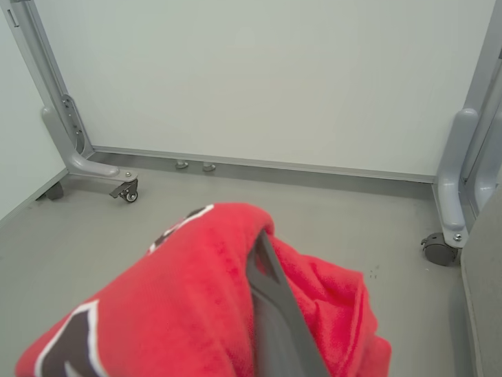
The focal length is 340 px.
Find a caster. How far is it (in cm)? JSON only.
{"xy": [441, 253], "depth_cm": 62.2}
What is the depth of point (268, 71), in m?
0.710
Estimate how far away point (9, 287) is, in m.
0.724
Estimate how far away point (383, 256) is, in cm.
66.6
